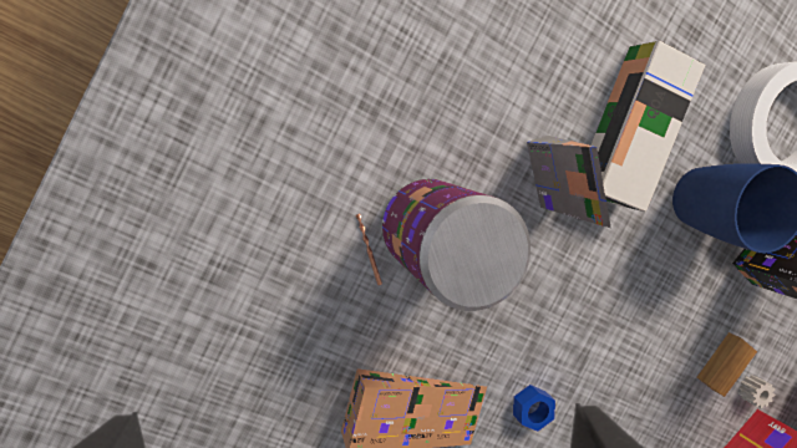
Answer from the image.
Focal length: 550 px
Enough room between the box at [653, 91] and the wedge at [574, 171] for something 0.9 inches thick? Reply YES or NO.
NO
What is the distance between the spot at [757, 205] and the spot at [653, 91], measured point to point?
5.9 inches
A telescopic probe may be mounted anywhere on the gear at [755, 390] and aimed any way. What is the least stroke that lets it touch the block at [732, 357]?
0.9 inches
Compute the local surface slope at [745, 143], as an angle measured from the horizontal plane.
90 degrees
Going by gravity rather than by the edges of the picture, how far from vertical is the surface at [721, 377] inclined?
89 degrees
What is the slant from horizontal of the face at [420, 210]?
90 degrees
